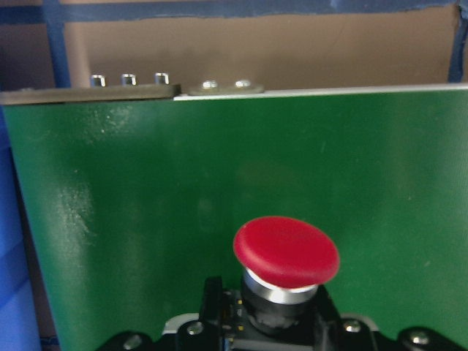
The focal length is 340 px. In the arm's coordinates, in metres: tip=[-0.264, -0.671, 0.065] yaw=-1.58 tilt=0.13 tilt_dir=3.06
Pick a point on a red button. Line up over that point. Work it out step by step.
Red button: at (285, 250)
Spot straight below the gripper: (260, 283)
Offset right in the image ≈ 0.008 m
Offset up in the image ≈ 0.037 m
Image right, in the arm's axes = (cos(yaw), sin(yaw)) = (cos(-1.58), sin(-1.58)) = (-0.009, -1.000)
Image up, in the arm's axes = (-sin(yaw), cos(yaw)) = (1.000, -0.009)
Move = offset right × image right + offset up × image up = 0.008 × (-0.009, -1.000) + 0.037 × (1.000, -0.009) = (0.037, -0.008) m
New position = tip + move = (-0.264, -0.671) + (0.037, -0.008) = (-0.227, -0.679) m
Length of the move = √(0.037² + (-0.008)²) = 0.038 m
Lined up before moving (within 0.02 m)? 0.038 ≥ 0.02, so no
